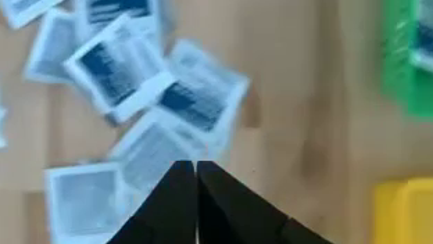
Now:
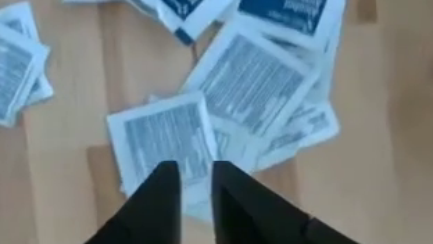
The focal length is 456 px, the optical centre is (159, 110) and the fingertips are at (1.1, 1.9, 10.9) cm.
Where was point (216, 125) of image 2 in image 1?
[126, 191]
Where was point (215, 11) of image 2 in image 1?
[140, 104]
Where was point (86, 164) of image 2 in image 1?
[23, 205]
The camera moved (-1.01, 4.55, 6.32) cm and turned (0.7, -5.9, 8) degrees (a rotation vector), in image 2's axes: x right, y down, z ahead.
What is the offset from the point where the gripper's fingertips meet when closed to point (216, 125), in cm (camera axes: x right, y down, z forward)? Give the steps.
Same point in image 1: (126, 191)
Lens distortion: small
Without the rotation = (126, 191) rotated by (-0.7, 5.9, -8) degrees = (185, 197)
Shift in y = 197 - 125 = 72 px
Pixels from centre = 197 - 110 = 87 px
Depth = (focal length * move down - pixels from centre * move ahead) / shift = (456 * 4.55 - 87 * 6.32) / 72 = (2074.8 - 549.84) / 72 = 1524.96 / 72 = 21.2 cm
Right of the camera = (x - centre x) * depth / focal length = (216 - 159) * 21.2 / 456 = 2.6 cm
Down from the camera = (y - centre y) * depth / focal length = (125 - 110) * 21.2 / 456 = 0.7 cm
From the fingertips = (right, down, depth) - fingertips = (2.6, 0.7, 21.2) - (1.1, 1.9, 10.9) = (1.5, -1.2, 10.3) cm
Would closing now pinch that exact spot? no
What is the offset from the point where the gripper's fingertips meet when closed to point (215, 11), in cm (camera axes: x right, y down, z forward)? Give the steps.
Same point in image 1: (140, 104)
Lens distortion: small
Without the rotation = (140, 104) rotated by (-0.7, 5.9, -8) degrees = (187, 109)
Shift in y = 109 - 11 = 98 px
Pixels from centre = 109 - 110 = -1 px
Depth = (focal length * move down - pixels from centre * move ahead) / shift = (456 * 4.55 - (-1) * 6.32) / 98 = (2074.8 - (-6.32)) / 98 = 2081.12 / 98 = 21.2 cm
Right of the camera = (x - centre x) * depth / focal length = (215 - 159) * 21.2 / 456 = 2.6 cm
Down from the camera = (y - centre y) * depth / focal length = (11 - 110) * 21.2 / 456 = -4.6 cm
From the fingertips = (right, down, depth) - fingertips = (2.6, -4.6, 21.2) - (1.1, 1.9, 10.9) = (1.5, -6.5, 10.3) cm
Would closing now pinch that exact spot? no
